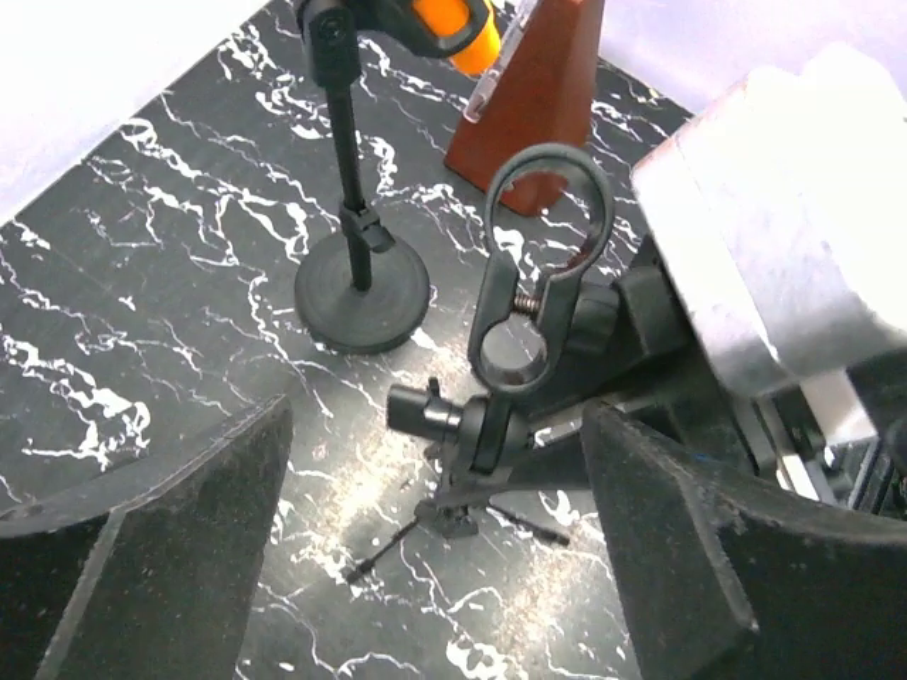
How far forward, along the gripper's axis, is the round-based stand @ x=362, y=291 from the tips of the jaws?
A) 25.0 cm B) 16.7 cm
A
to reach the round-based stand @ x=362, y=291 do the jaws go right?
A) Yes B) No
B
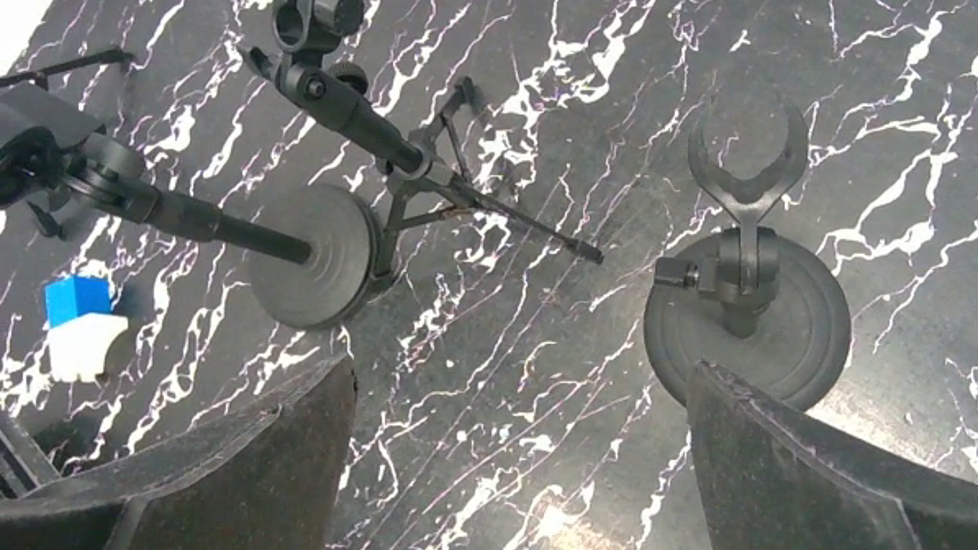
How far forward, along the gripper's axis, is the round-based stand @ x=746, y=331 from the tips of the jaws?
A) 42.2 cm B) 19.6 cm C) 28.8 cm D) 13.4 cm
D
to reach the round-based stand @ x=746, y=331 do the jaws go right?
A) Yes B) No
A
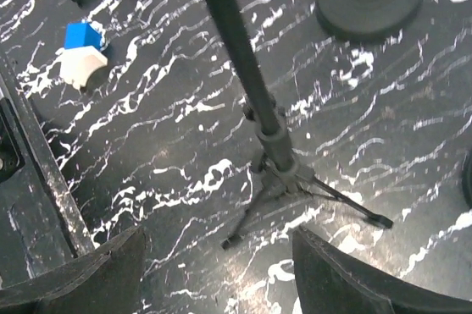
How far forward, along the gripper's axis, is the tripod stand @ x=275, y=145 from the tips of the jaws?
A) 1.8 cm B) 5.1 cm C) 3.0 cm D) 8.5 cm
D
to reach the tripod stand @ x=275, y=145 do the jaws go right?
A) No B) Yes
B
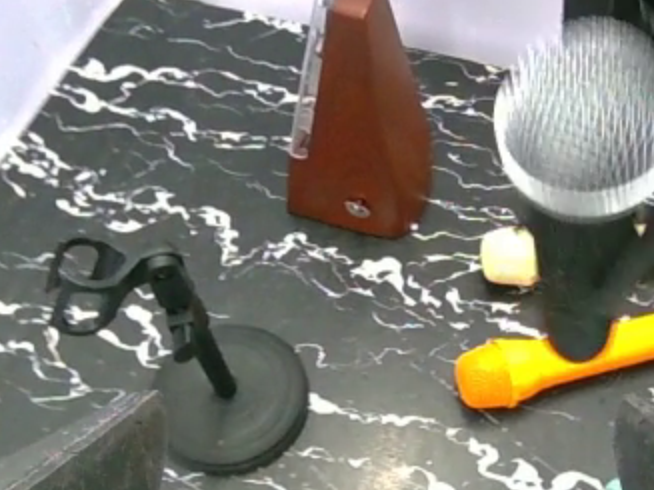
How far forward, along the gripper's axis, is the brown metronome from the tips of the jaws?
A) 39.0 cm B) 20.9 cm C) 72.9 cm D) 11.2 cm
A
to reach the brown metronome do the jaws go right?
A) No B) Yes
A
